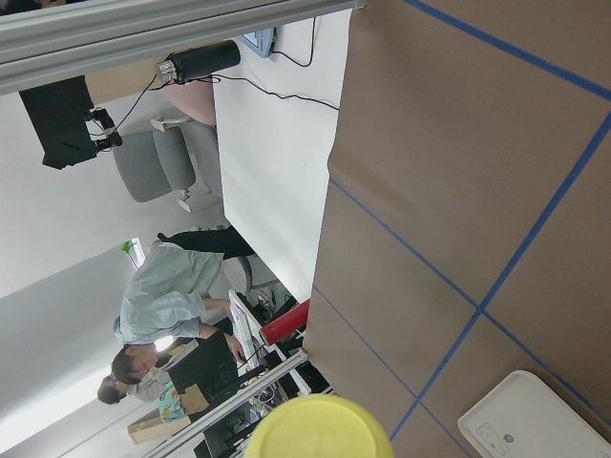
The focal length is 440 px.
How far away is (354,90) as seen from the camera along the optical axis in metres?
0.76

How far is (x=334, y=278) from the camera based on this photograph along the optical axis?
3.670ft

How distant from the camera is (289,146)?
1222 mm

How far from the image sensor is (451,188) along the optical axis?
684 mm

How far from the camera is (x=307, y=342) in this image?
4.775 ft

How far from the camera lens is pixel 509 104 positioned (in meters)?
0.55

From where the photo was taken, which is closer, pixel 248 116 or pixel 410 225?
pixel 410 225

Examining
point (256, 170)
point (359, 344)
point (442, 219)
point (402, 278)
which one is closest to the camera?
point (442, 219)

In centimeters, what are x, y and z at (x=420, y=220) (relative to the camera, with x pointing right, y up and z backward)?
(19.9, 1.2, -77.1)

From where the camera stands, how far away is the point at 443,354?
2.902 ft

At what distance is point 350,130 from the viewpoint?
817mm

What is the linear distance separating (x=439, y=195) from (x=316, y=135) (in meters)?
0.47

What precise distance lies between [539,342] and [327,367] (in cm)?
83.8

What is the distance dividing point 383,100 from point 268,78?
1.740 ft

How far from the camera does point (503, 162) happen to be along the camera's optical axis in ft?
1.94

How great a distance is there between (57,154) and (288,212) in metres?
0.66

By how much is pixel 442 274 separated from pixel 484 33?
406 mm

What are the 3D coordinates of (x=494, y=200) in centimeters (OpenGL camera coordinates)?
(26.7, 3.8, -63.0)

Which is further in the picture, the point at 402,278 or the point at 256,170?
the point at 256,170

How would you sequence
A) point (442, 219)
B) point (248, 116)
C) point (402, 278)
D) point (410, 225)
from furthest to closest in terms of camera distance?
1. point (248, 116)
2. point (402, 278)
3. point (410, 225)
4. point (442, 219)

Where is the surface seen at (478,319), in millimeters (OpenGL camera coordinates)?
(296, -158, -759)

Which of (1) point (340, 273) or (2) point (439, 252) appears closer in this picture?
(2) point (439, 252)

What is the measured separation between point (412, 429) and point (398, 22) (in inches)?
37.94
